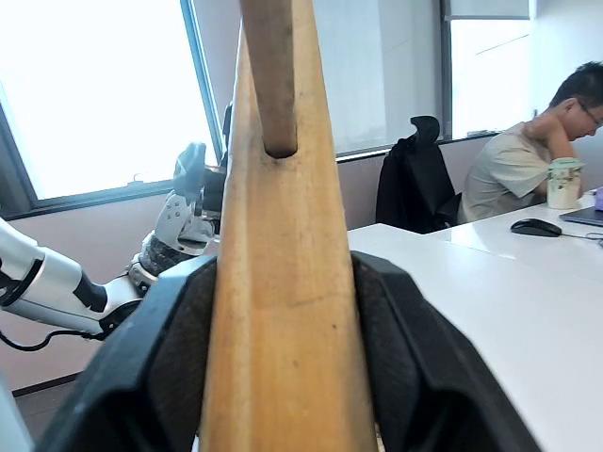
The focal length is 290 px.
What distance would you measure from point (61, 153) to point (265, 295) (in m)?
1.609

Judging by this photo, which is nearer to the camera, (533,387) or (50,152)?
(533,387)

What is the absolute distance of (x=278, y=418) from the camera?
0.066m

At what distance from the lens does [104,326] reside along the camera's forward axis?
1.137 ft

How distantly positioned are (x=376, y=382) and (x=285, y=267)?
0.037 metres

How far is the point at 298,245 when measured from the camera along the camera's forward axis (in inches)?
3.35

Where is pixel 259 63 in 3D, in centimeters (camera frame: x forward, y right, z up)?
(7.3, -0.9, 4.6)

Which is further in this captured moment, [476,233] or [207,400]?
[476,233]

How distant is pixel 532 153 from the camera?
0.966 m

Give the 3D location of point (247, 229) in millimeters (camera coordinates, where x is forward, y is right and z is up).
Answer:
(88, -15, 4)

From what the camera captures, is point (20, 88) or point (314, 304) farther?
point (20, 88)

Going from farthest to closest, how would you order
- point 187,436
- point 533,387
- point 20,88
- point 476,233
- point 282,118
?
point 20,88 > point 476,233 > point 533,387 > point 282,118 > point 187,436

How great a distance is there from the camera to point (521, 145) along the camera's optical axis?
0.982m

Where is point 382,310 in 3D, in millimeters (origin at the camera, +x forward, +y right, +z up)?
(67, 20, -16)

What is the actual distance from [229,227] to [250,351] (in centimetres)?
3.8

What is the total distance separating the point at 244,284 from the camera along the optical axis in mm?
80

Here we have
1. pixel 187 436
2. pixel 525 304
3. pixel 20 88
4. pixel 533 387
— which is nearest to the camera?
pixel 187 436

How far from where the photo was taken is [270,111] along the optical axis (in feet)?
0.280

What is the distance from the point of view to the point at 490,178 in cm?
105.5

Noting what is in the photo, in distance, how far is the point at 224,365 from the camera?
0.238ft

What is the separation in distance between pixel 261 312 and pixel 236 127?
0.067 m

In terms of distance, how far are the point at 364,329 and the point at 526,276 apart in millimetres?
609

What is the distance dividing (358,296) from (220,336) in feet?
0.130
